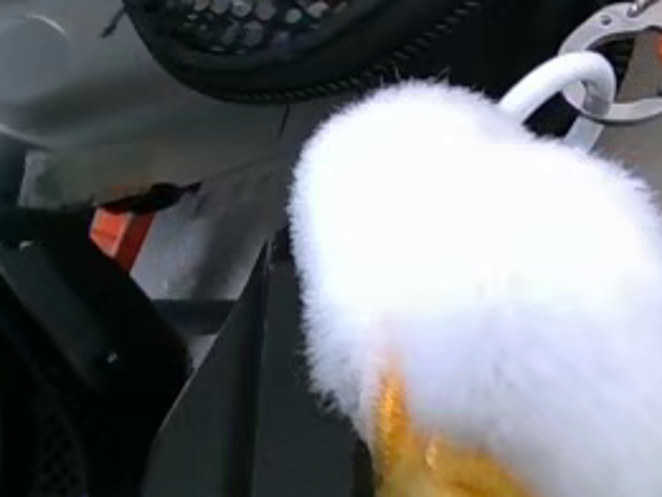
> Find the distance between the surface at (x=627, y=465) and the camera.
6.4cm
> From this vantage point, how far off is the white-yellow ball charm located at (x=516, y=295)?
6.5cm
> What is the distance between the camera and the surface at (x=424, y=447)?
6.4cm
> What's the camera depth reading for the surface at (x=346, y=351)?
6.9cm
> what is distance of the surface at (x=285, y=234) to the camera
8.6cm
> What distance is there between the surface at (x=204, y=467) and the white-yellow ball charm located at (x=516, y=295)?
2.4cm
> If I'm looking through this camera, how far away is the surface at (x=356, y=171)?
7.4cm
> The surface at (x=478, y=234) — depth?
6.6cm
